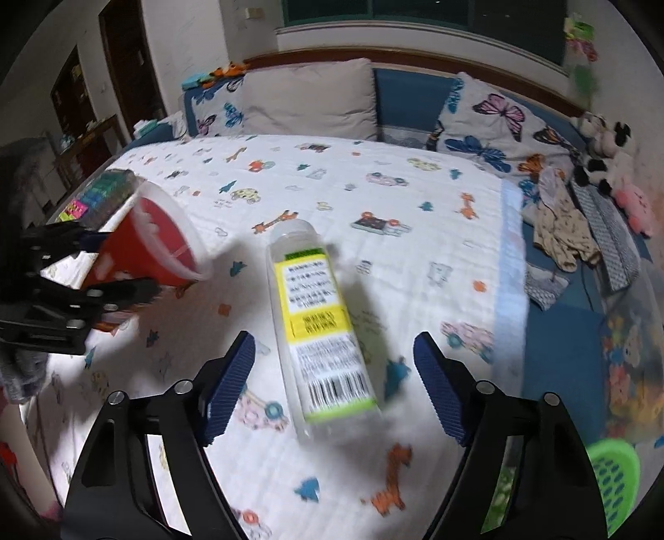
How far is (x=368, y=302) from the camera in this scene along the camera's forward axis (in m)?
0.200

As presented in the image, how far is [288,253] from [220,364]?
0.309 ft

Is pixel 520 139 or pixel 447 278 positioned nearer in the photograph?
pixel 447 278

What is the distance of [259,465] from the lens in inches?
4.94

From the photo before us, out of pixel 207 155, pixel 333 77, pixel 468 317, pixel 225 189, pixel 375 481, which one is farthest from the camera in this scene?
pixel 333 77

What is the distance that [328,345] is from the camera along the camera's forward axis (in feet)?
0.410

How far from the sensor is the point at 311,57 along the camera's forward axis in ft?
3.467

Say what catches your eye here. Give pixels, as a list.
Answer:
- green basket (614, 482)

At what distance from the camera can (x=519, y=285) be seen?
195 mm

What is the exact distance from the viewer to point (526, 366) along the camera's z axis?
403mm

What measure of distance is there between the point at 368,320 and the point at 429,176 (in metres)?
0.226

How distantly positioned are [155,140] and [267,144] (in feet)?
4.544

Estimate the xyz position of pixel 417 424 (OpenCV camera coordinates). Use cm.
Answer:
(5.4, 10.2, 13.8)

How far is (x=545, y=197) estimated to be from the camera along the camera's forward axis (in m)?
0.614

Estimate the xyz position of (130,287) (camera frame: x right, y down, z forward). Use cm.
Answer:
(-12.7, 1.2, 12.3)

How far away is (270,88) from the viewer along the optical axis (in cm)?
87.2

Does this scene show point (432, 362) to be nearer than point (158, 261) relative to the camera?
Yes

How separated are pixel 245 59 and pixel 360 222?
1656mm
